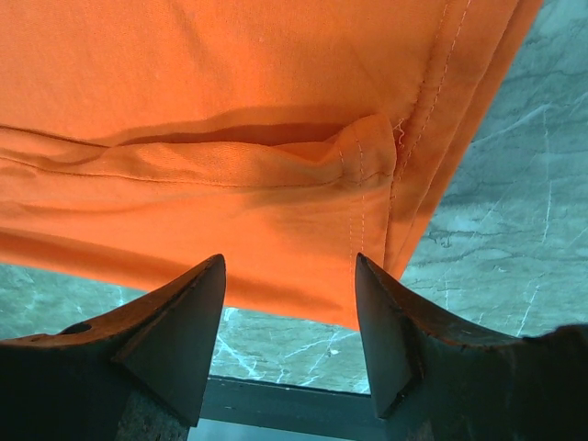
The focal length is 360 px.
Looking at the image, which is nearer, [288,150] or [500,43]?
[500,43]

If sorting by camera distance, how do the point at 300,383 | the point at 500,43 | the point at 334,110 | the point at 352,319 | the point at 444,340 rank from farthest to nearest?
the point at 300,383, the point at 352,319, the point at 334,110, the point at 500,43, the point at 444,340

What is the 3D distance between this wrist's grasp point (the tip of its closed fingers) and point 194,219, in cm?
6.2

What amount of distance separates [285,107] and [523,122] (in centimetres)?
8.5

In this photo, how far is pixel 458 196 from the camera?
152 mm

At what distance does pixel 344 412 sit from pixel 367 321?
0.273 meters

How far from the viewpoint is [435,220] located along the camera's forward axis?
0.164 m

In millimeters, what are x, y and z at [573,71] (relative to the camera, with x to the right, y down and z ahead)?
(86, -46, 112)

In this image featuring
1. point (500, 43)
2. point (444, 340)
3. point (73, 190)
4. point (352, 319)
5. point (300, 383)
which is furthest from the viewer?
point (300, 383)

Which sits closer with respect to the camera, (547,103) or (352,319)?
(547,103)

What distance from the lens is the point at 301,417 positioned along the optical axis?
1.210 ft

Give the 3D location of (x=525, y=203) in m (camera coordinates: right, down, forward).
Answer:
(0.093, -0.006, 0.150)

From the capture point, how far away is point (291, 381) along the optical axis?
1.047ft

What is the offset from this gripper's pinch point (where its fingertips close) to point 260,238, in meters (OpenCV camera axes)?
(-0.016, -0.008, 0.036)

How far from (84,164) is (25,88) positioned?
0.124ft

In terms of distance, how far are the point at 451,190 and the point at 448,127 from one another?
34 millimetres

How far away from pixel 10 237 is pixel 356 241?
0.682 ft

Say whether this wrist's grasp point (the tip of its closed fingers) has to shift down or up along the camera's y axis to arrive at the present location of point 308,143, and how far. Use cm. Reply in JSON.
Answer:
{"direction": "up", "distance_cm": 4.7}

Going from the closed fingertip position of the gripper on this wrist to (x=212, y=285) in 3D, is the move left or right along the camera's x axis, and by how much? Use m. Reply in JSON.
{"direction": "left", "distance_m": 0.026}

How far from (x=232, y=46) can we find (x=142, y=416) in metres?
0.111

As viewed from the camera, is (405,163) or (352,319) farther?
(352,319)

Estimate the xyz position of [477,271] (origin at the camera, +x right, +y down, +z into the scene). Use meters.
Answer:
(0.089, 0.027, 0.182)

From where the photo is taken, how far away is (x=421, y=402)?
0.066m

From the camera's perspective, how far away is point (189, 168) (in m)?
0.139

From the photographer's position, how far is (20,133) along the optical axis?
0.163m

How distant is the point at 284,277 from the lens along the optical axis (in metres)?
0.203

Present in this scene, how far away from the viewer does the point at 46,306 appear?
297 mm
